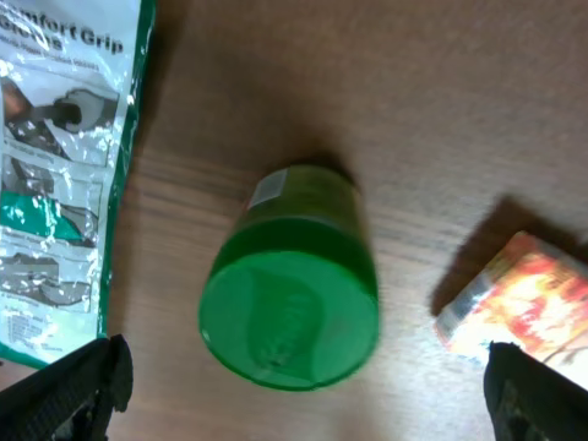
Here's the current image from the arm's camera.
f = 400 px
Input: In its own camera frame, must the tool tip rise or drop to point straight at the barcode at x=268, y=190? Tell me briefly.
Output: Looks like up.
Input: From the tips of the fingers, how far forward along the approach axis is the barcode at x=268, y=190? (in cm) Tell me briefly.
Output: Around 8.9 cm forward.
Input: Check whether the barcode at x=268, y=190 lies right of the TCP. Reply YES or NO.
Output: NO.
